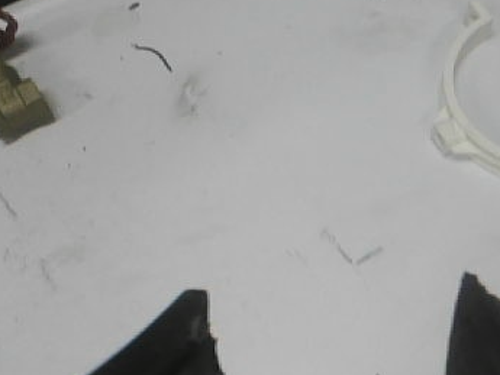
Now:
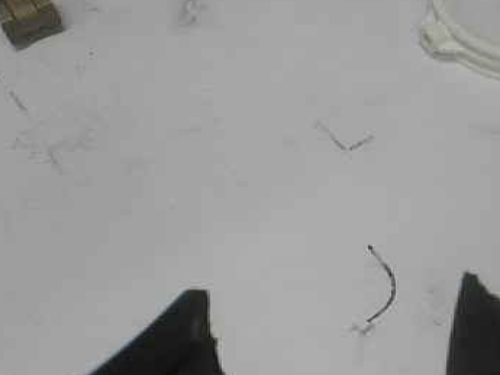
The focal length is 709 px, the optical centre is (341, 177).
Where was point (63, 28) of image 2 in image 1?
[53, 118]
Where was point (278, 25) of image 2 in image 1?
[282, 115]
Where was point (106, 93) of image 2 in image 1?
[101, 195]
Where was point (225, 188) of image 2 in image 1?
[227, 310]
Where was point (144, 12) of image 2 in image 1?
[140, 98]
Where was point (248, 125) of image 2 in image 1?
[251, 234]
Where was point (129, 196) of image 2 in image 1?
[126, 318]
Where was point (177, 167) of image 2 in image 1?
[176, 284]
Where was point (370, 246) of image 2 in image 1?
out of view
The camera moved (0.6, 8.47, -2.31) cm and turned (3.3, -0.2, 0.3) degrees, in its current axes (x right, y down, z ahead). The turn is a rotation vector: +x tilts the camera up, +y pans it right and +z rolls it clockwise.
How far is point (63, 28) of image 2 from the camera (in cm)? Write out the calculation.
Same point in image 1: (53, 118)
Lens distortion: small
Corrected for the turn = (53, 118) rotated by (-3.3, 0.2, -0.3) degrees = (57, 161)
Parallax in y = 161 - 28 = 133 px
Pixels from centre = 161 - 177 = -16 px
Depth = (focal length * move down - pixels from centre * move ahead) / parallax = (709 * 8.47 - (-16) * (-2.31)) / 133 = (6005.23 - 36.96) / 133 = 5968.27 / 133 = 44.9 cm
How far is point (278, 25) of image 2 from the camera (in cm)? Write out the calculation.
Same point in image 1: (282, 115)
Lens distortion: small
Corrected for the turn = (282, 115) rotated by (-3.3, 0.2, -0.3) degrees = (284, 156)
Parallax in y = 156 - 25 = 131 px
Pixels from centre = 156 - 177 = -21 px
Depth = (focal length * move down - pixels from centre * move ahead) / parallax = (709 * 8.47 - (-21) * (-2.31)) / 131 = (6005.23 - 48.51) / 131 = 5956.72 / 131 = 45.5 cm
